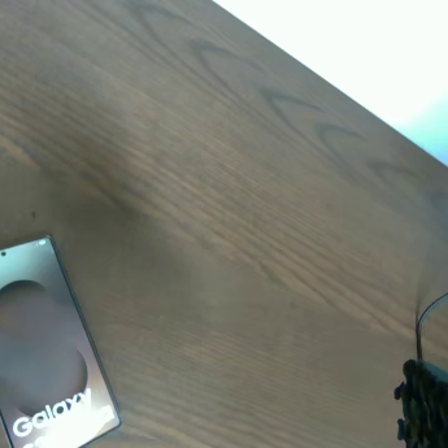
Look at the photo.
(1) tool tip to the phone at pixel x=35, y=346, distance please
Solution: About 258 mm from the phone at pixel x=35, y=346.
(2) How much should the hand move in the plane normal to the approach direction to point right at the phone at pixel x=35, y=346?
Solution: You'd move 126 mm left and 141 mm down.
